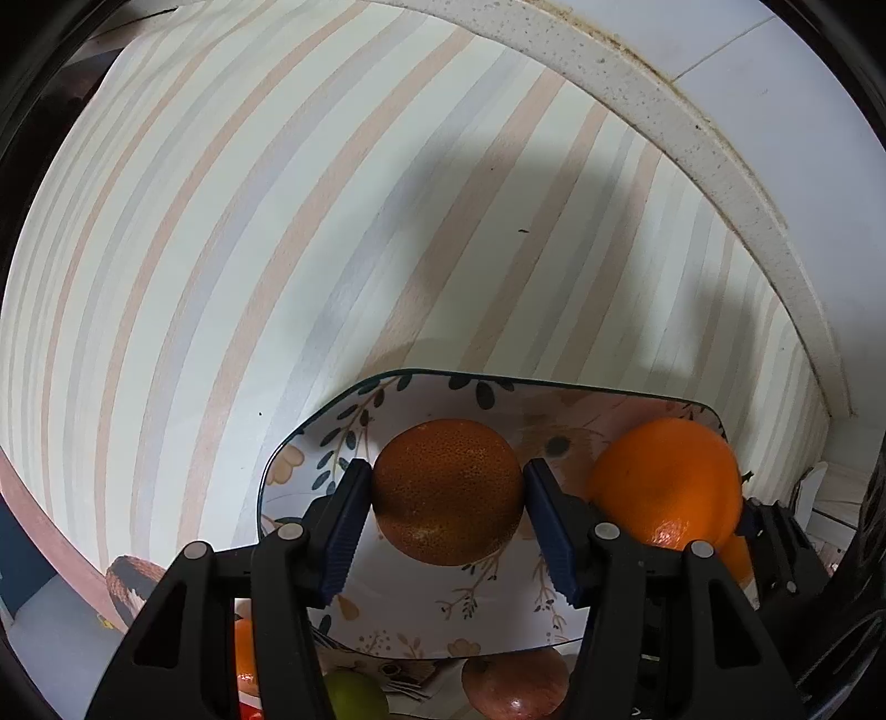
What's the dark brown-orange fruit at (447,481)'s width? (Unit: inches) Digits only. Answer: 2.0
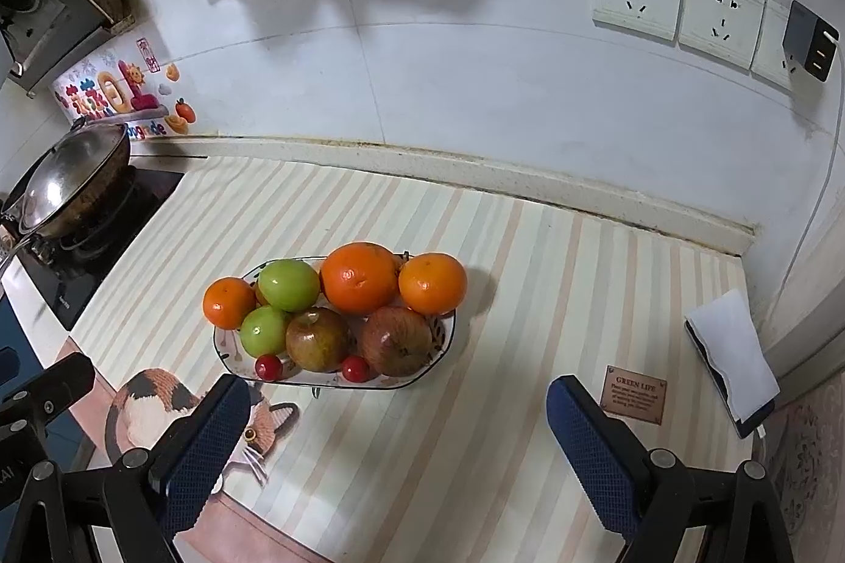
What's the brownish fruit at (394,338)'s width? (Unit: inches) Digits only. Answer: 2.6
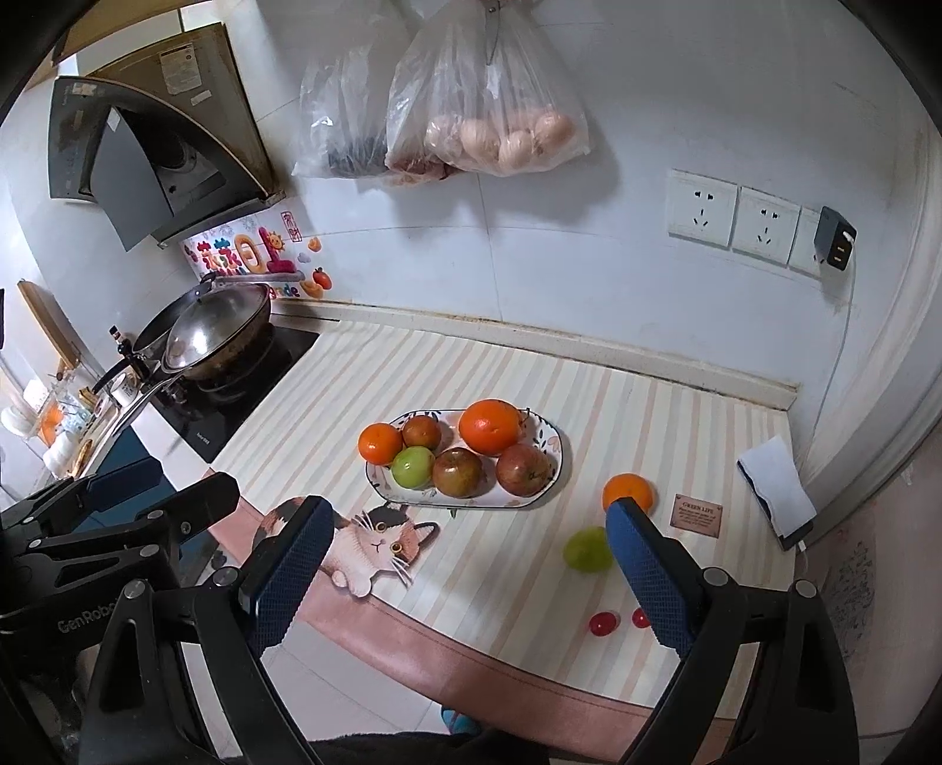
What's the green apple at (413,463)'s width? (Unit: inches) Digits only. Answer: 2.1
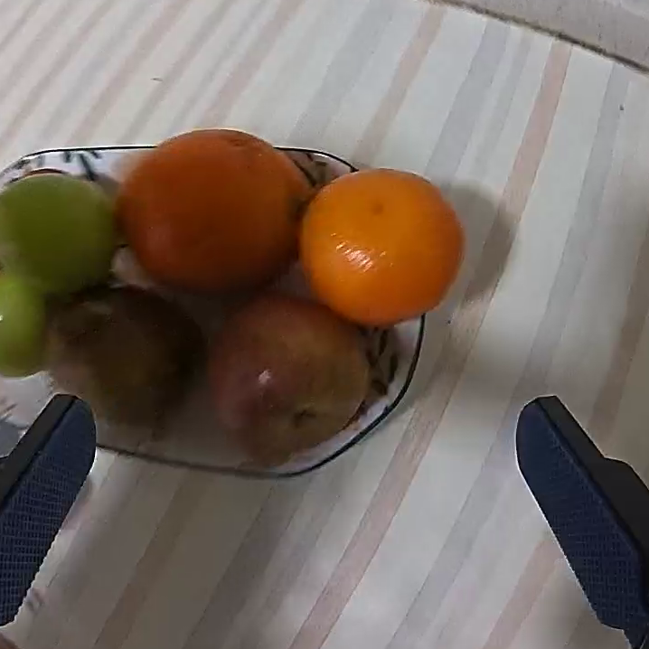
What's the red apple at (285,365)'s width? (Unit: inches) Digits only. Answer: 2.5
